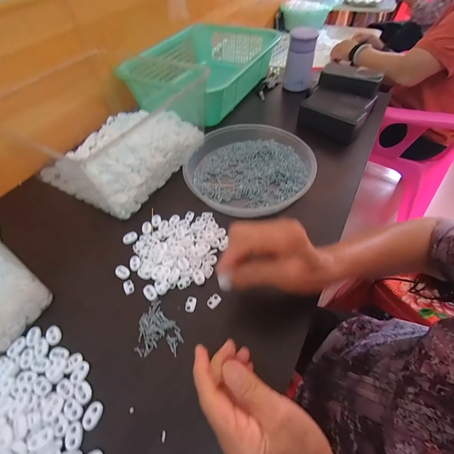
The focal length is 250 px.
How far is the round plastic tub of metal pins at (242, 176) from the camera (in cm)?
46.1
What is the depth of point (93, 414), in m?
0.255
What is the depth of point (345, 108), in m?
0.506
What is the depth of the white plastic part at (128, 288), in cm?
34.7
